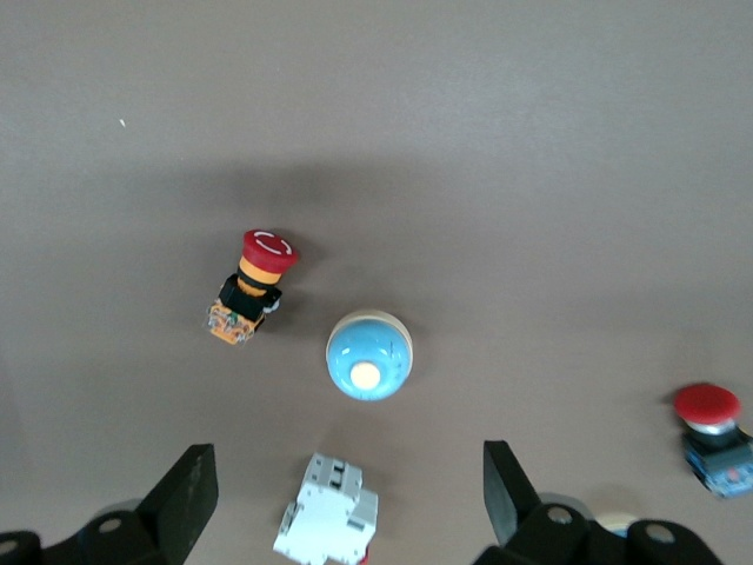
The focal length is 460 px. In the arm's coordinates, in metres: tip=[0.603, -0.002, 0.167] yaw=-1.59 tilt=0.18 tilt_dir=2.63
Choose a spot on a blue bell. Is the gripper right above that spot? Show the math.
Blue bell: pixel (370, 356)
Where the gripper would land: (381, 301)
Error right in the image: about -0.005 m
Error up in the image: about -0.026 m
Image right, in the arm's axes = (cos(yaw), sin(yaw)) = (cos(-1.59), sin(-1.59)) = (-0.019, -1.000)
Image up, in the arm's axes = (-sin(yaw), cos(yaw)) = (1.000, -0.019)
Move = error right * image right + error up * image up = -0.005 * (-0.019, -1.000) + (-0.026) * (1.000, -0.019) = (-0.026, 0.005) m
Goal = tip + move = (0.603, -0.002) + (-0.026, 0.005) = (0.577, 0.003) m
Length of the move = sqrt((-0.026)^2 + 0.005^2) = 0.026 m
Lined up (within 0.02 m)? 0.026 >= 0.02, so no
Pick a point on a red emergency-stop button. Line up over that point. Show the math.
Red emergency-stop button: pixel (251, 300)
Where the gripper would land: (381, 301)
Error right in the image: about -0.086 m
Error up in the image: about 0.008 m
Image right, in the arm's axes = (cos(yaw), sin(yaw)) = (cos(-1.59), sin(-1.59)) = (-0.019, -1.000)
Image up, in the arm's axes = (-sin(yaw), cos(yaw)) = (1.000, -0.019)
Move = error right * image right + error up * image up = -0.086 * (-0.019, -1.000) + 0.008 * (1.000, -0.019) = (0.010, 0.086) m
Goal = tip + move = (0.603, -0.002) + (0.010, 0.086) = (0.613, 0.084) m
Length of the move = sqrt(0.010^2 + 0.086^2) = 0.087 m
Lined up before moving (within 0.02 m)? 0.087 >= 0.02, so no
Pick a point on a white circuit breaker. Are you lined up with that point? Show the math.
White circuit breaker: pixel (331, 512)
Where the gripper would land: (381, 301)
Error right in the image: about -0.038 m
Error up in the image: about -0.160 m
Image right, in the arm's axes = (cos(yaw), sin(yaw)) = (cos(-1.59), sin(-1.59)) = (-0.019, -1.000)
Image up, in the arm's axes = (-sin(yaw), cos(yaw)) = (1.000, -0.019)
Move = error right * image right + error up * image up = -0.038 * (-0.019, -1.000) + (-0.160) * (1.000, -0.019) = (-0.159, 0.041) m
Goal = tip + move = (0.603, -0.002) + (-0.159, 0.041) = (0.444, 0.039) m
Length of the move = sqrt((-0.159)^2 + 0.041^2) = 0.164 m
Lined up (within 0.02 m)? 0.164 >= 0.02, so no
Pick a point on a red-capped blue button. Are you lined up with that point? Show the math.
Red-capped blue button: pixel (711, 437)
Where the gripper would land: (381, 301)
Error right in the image: about 0.234 m
Error up in the image: about -0.089 m
Image right, in the arm's axes = (cos(yaw), sin(yaw)) = (cos(-1.59), sin(-1.59)) = (-0.019, -1.000)
Image up, in the arm's axes = (-sin(yaw), cos(yaw)) = (1.000, -0.019)
Move = error right * image right + error up * image up = 0.234 * (-0.019, -1.000) + (-0.089) * (1.000, -0.019) = (-0.093, -0.232) m
Goal = tip + move = (0.603, -0.002) + (-0.093, -0.232) = (0.510, -0.234) m
Length of the move = sqrt((-0.093)^2 + (-0.232)^2) = 0.250 m
Lined up (within 0.02 m)? 0.250 >= 0.02, so no
